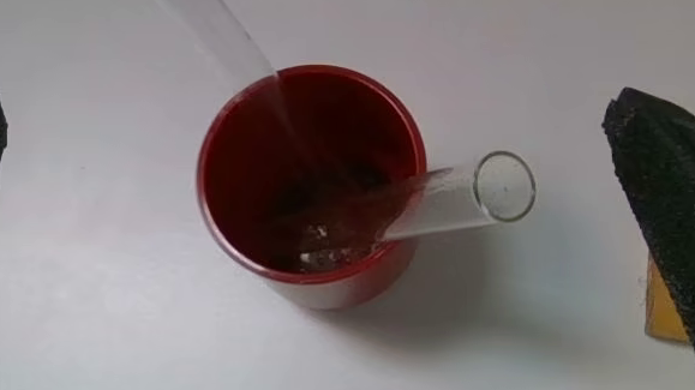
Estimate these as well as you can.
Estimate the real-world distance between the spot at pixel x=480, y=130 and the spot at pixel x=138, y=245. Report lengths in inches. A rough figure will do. 7
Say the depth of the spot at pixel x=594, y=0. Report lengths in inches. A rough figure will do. 15
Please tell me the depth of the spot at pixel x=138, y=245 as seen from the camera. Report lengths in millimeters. 371
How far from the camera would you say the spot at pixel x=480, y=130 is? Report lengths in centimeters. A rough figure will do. 37
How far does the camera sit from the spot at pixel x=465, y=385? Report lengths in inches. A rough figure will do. 13
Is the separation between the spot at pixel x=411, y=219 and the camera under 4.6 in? No
